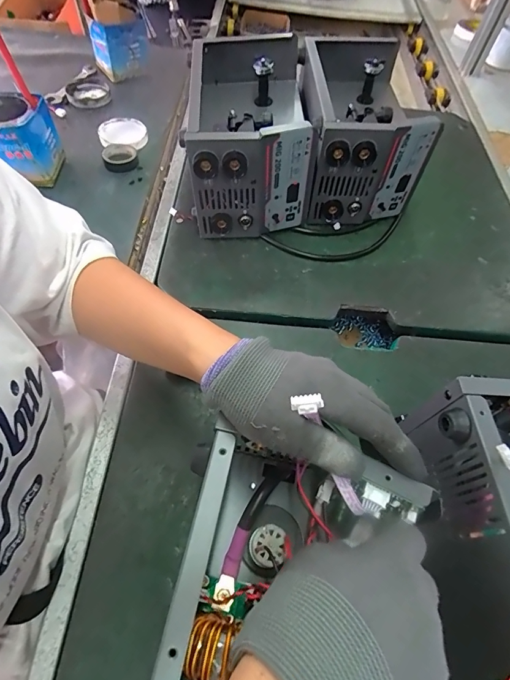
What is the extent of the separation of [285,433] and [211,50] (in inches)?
26.22

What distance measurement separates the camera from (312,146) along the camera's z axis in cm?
50.1

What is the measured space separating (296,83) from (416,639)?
74.6 cm

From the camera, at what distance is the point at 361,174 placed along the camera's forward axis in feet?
1.792

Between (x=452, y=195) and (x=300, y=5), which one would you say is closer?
(x=452, y=195)

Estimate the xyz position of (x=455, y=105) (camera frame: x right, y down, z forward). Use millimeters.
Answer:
(497, -582, 928)

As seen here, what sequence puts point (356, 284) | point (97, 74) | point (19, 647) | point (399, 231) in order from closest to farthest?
point (19, 647) → point (356, 284) → point (399, 231) → point (97, 74)

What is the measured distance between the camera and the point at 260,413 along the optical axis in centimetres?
24.2

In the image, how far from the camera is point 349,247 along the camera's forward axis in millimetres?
598

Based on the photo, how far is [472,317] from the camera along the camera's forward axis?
0.545 metres

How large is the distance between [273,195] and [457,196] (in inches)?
15.56

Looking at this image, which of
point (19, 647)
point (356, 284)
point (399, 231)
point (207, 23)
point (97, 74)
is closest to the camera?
point (19, 647)

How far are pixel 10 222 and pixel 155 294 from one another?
121 millimetres

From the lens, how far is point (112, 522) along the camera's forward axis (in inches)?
14.80

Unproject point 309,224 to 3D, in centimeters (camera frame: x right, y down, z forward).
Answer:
(9.0, -19.1, 61.8)

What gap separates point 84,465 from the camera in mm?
402

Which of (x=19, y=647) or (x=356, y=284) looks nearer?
(x=19, y=647)

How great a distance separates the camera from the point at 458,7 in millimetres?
1225

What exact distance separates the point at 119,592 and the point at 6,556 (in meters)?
0.119

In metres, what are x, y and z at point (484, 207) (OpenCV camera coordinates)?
(0.422, -0.243, 0.688)

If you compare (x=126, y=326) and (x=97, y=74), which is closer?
(x=126, y=326)

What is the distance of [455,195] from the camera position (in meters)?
0.708

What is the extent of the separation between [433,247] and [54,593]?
66.6 centimetres
